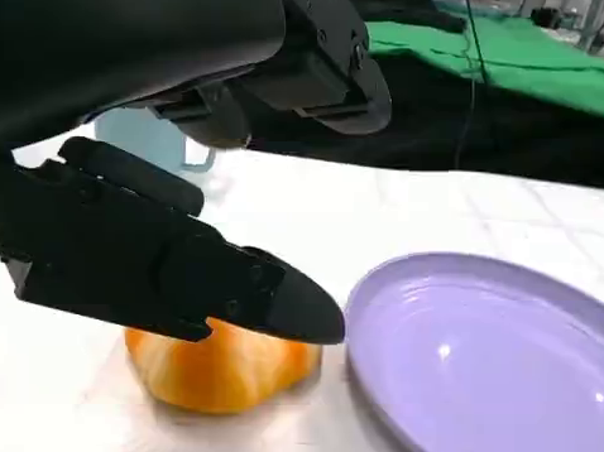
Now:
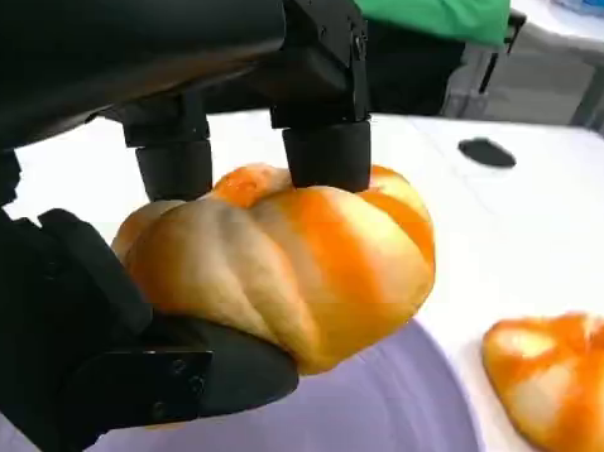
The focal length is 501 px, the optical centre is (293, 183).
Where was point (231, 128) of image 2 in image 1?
[440, 182]
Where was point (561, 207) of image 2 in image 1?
out of view
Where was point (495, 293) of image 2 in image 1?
out of view
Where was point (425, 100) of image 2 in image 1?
[593, 178]
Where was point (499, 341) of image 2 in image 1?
out of view
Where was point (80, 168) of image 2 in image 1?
[336, 199]
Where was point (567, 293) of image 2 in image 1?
out of view
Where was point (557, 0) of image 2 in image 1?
out of view
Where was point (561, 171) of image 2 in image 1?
out of view
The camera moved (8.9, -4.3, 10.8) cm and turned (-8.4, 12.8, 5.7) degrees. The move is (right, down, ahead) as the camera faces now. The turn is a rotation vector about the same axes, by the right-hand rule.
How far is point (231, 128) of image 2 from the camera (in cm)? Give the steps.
In image 1: (440, 182)
Lens distortion: small
Corrected for the turn = (440, 182) rotated by (8.4, -12.8, -5.7) degrees = (321, 100)
Parallax in x = 321 - 231 = 90 px
Pixels from centre = 321 - 293 = 28 px
Depth = (focal length · move right - pixels from centre · move ahead) / parallax = (501 · 8.9 - 28 · 10.8) / 90 = (4458.9 - 302.4) / 90 = 4156.5 / 90 = 46.2 cm
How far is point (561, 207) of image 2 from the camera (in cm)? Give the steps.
In image 1: out of view, so can't triangulate
Depth ≈ 43.6 cm
